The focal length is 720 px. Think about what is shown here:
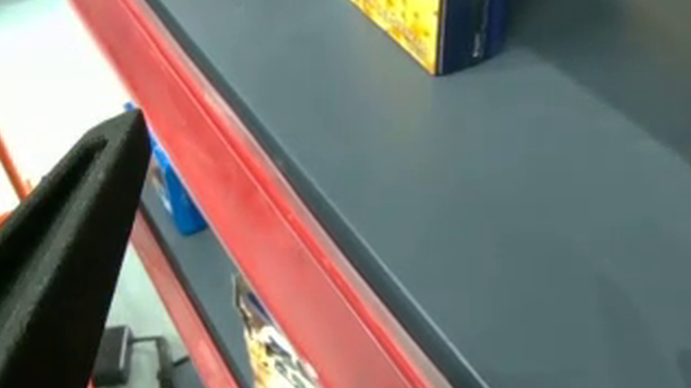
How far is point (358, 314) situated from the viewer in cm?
26.6

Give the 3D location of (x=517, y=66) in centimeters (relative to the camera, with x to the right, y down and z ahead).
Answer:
(8.3, -6.2, 34.0)

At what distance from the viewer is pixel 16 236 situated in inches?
3.70

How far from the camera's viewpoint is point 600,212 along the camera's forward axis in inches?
11.01

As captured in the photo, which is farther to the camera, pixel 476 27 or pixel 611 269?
pixel 476 27

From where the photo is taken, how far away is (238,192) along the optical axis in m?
0.331

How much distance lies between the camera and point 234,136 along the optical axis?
325mm

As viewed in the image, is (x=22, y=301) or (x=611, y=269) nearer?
(x=22, y=301)

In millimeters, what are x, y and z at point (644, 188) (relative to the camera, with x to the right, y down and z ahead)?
(122, -2, 287)

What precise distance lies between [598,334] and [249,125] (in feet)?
0.578

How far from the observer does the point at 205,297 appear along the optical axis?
27.01 inches

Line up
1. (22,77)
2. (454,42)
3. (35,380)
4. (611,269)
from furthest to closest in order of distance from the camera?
1. (22,77)
2. (454,42)
3. (611,269)
4. (35,380)

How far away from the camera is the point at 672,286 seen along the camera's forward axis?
257mm

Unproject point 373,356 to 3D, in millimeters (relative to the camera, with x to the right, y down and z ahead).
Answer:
(11, 58, 262)

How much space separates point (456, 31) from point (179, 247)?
0.478 meters

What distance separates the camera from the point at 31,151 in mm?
1546

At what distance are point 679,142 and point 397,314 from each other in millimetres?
147

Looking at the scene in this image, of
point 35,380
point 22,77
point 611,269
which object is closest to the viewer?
point 35,380

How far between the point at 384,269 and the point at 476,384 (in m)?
0.055

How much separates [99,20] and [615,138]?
0.309 m

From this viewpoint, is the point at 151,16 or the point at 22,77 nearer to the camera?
the point at 151,16

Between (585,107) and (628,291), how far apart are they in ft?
0.320

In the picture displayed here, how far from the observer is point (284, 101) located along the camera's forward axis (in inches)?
13.02
